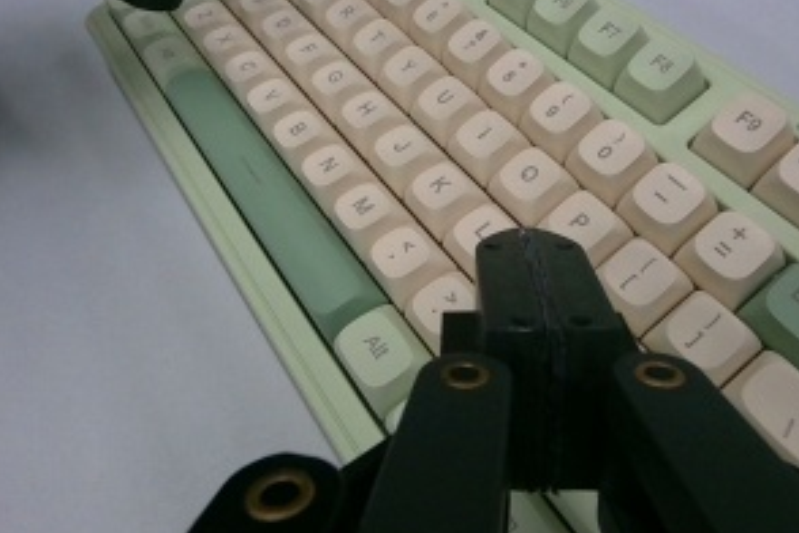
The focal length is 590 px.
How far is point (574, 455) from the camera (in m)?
0.074
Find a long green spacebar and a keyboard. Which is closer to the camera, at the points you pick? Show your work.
Long green spacebar: at (330, 284), depth ≈ 14.7 cm
Keyboard: at (403, 96), depth ≈ 17.7 cm
Depths: 14.7 < 17.7
Answer: long green spacebar
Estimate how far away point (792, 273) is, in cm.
12.3
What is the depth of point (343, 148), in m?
0.172
